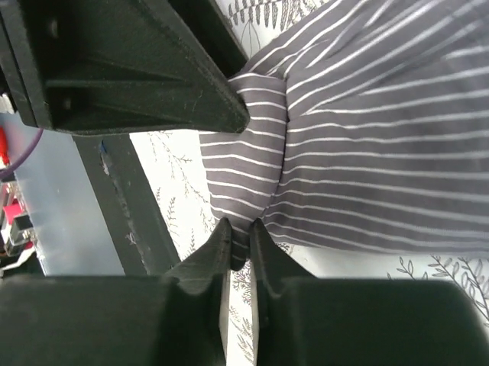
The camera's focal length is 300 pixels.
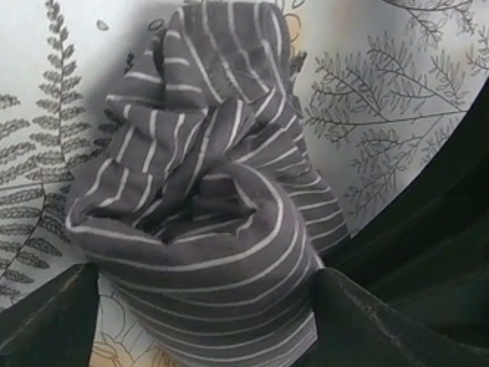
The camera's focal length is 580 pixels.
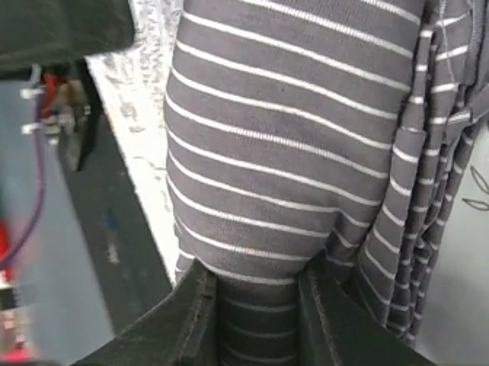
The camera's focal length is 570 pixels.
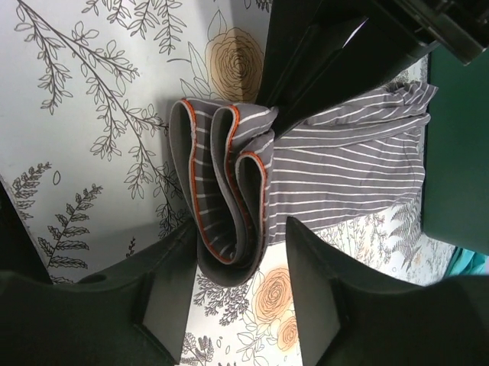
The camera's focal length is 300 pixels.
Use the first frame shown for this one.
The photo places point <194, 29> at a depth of 138 millimeters.
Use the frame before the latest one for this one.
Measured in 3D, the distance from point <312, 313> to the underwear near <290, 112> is 39 millimeters.
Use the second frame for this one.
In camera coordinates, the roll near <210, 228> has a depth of 149 millimeters.
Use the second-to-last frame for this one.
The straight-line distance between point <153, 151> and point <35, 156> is 279 millimeters.
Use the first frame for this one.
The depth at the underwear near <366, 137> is 120 millimeters.
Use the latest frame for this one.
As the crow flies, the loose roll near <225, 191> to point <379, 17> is 83 millimeters.
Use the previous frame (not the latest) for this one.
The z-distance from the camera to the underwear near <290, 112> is 113 millimeters.
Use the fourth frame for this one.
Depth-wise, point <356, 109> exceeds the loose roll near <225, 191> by 85 millimeters.
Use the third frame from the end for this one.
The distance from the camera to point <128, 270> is 141 millimeters.
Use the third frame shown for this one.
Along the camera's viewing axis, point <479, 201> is 122 millimeters out.
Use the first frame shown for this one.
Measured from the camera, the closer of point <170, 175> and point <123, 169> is point <170, 175>.
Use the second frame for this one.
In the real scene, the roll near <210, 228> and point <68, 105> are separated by 48 millimeters, point to point.
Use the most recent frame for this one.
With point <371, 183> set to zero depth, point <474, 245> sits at 85 millimeters.
